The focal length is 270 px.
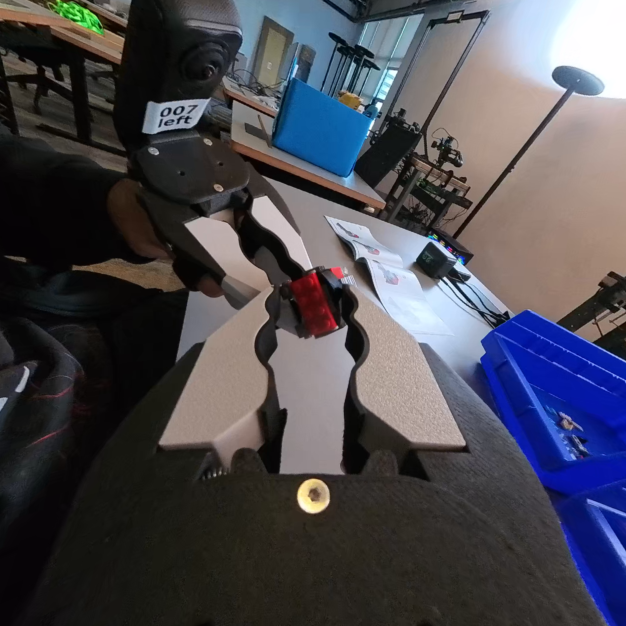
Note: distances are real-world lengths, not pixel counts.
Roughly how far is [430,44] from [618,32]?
8.956 ft

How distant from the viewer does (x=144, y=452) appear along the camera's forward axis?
61mm

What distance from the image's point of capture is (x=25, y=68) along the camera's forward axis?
8.468 ft

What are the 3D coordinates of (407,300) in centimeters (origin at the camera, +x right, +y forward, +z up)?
(17.2, 48.3, 2.3)

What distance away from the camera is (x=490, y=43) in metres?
3.19

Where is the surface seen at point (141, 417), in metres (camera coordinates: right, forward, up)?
(-0.044, 0.068, -0.026)

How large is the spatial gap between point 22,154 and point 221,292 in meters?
0.23

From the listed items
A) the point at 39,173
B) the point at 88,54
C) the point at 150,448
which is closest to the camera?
the point at 150,448

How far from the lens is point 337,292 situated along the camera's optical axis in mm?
145

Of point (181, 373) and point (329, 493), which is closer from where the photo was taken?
point (329, 493)

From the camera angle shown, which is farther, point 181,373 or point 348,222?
point 348,222

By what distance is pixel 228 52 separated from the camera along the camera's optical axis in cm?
13.5

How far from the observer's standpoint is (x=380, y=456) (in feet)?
0.20

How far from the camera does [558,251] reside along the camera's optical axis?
7.679 ft

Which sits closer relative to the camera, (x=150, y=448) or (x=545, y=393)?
(x=150, y=448)

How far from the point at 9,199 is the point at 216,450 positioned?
32.1cm

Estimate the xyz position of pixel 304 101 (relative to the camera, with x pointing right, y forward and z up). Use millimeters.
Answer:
(-32, 1108, 882)

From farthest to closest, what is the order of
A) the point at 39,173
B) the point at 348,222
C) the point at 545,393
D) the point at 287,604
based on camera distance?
the point at 348,222
the point at 545,393
the point at 39,173
the point at 287,604

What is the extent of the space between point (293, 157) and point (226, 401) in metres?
1.36

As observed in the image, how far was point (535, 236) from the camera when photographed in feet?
8.26

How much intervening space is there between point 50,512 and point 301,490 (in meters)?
0.23

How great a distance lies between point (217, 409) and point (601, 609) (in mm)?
327

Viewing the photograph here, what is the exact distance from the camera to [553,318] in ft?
7.55
